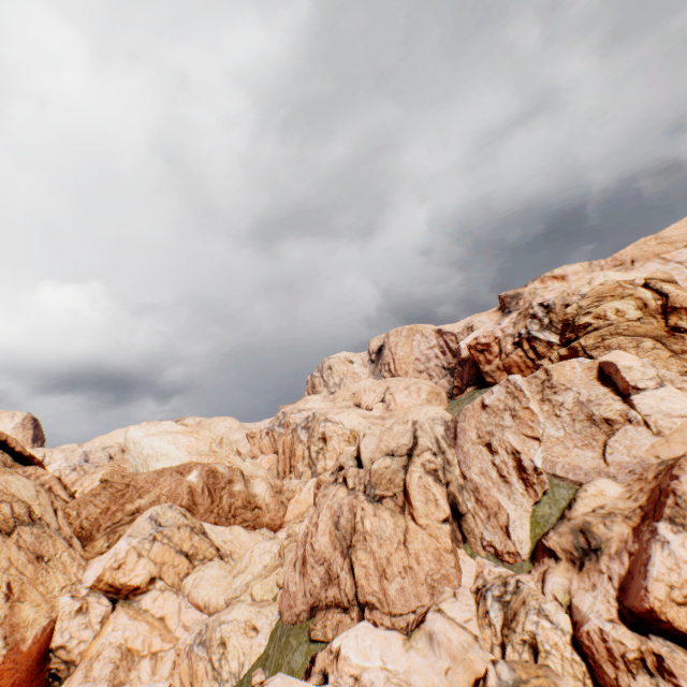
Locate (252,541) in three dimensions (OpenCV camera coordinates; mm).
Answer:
(-10785, 23549, 40844)

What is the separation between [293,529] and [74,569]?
2130 centimetres

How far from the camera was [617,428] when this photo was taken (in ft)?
53.9

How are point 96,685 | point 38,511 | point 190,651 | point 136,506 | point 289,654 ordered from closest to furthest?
point 289,654 < point 190,651 < point 96,685 < point 38,511 < point 136,506

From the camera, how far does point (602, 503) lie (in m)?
14.4

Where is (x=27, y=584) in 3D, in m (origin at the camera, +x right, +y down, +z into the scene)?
(-24.56, 18.72, 26.69)

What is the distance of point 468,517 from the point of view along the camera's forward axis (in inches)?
695

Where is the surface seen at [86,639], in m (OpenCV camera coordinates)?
(-19.90, 22.90, 26.59)

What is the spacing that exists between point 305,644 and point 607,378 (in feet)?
68.8

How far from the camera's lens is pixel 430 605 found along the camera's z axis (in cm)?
1499

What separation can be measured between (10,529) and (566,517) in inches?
1607

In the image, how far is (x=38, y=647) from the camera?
992 inches

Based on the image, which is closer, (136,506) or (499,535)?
(499,535)

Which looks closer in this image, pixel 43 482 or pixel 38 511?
pixel 38 511

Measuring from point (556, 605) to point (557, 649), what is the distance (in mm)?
1323

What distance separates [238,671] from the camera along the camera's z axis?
19703 millimetres

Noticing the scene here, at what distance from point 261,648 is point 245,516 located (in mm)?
25208

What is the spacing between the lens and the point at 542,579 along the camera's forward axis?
13367mm

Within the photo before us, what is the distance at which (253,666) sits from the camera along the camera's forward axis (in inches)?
763

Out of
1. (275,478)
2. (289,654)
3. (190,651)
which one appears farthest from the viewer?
(275,478)

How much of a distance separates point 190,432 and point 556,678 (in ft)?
179

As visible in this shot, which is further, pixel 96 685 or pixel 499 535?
pixel 96 685

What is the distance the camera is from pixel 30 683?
2466 cm
